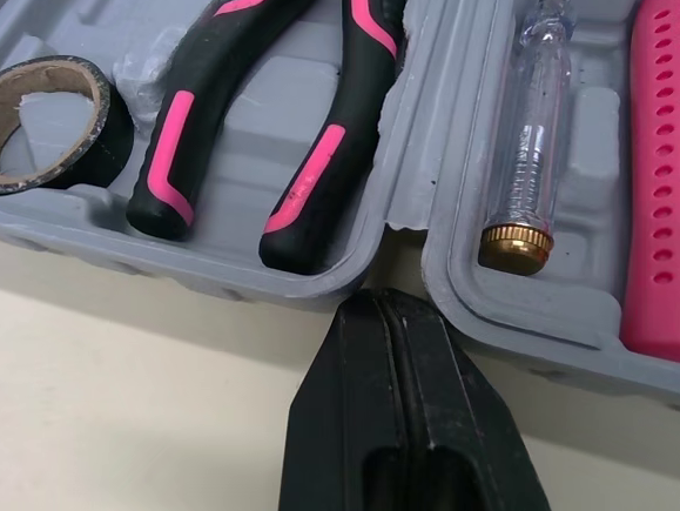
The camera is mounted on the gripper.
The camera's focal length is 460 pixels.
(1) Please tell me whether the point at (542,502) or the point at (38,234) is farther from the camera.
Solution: The point at (38,234).
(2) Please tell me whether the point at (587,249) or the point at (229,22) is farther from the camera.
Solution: The point at (229,22).
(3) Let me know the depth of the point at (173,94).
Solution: 11 centimetres.
